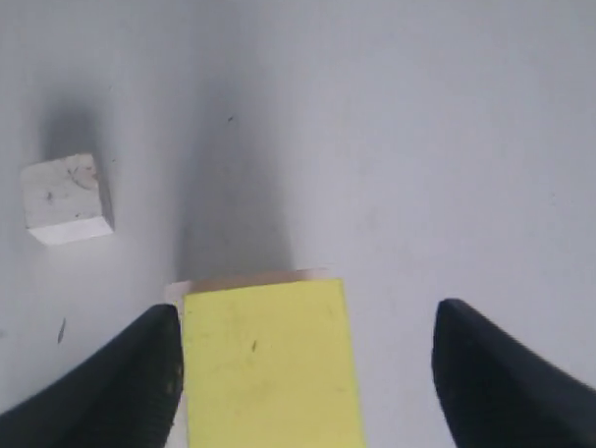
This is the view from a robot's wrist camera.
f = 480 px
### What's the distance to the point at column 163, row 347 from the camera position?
~9.9 cm

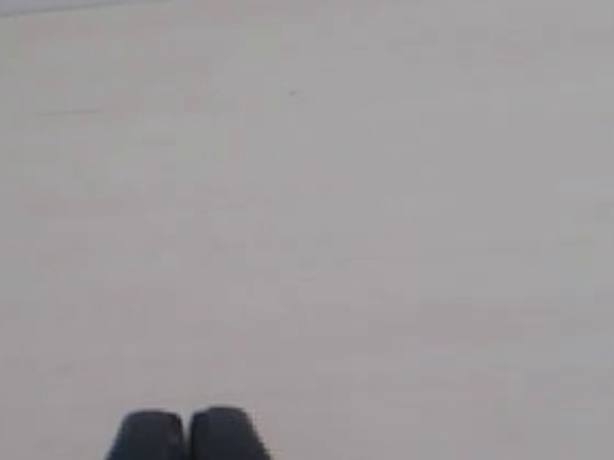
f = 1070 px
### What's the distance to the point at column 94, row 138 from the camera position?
~54.1 cm

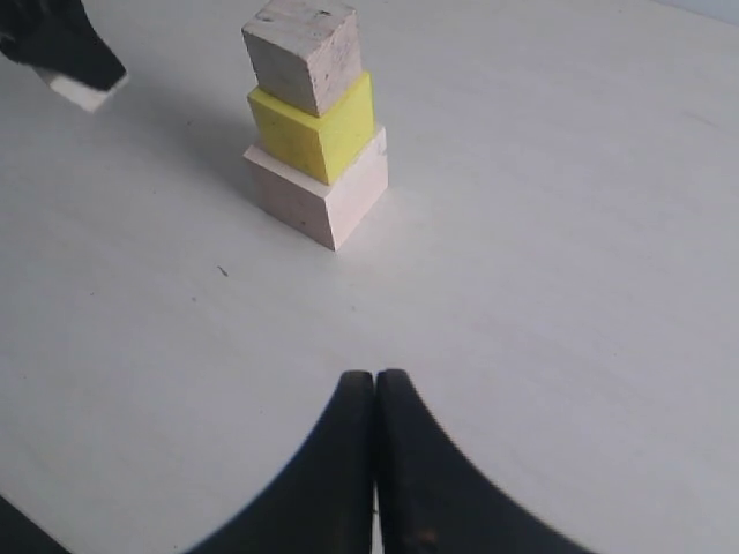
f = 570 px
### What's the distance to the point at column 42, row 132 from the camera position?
~57.9 cm

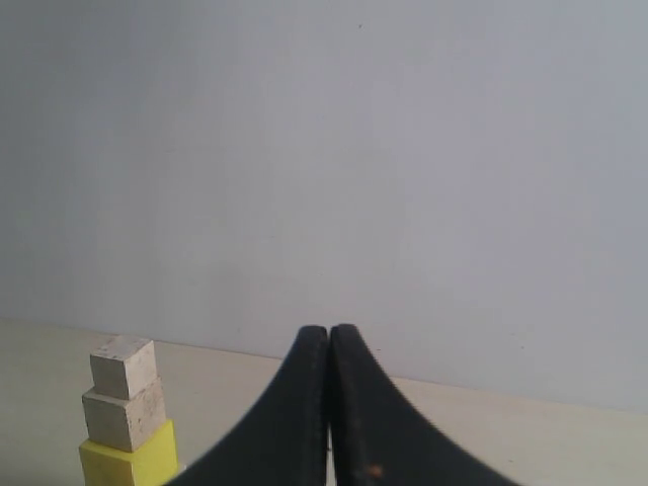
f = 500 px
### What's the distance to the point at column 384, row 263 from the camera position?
~76.7 cm

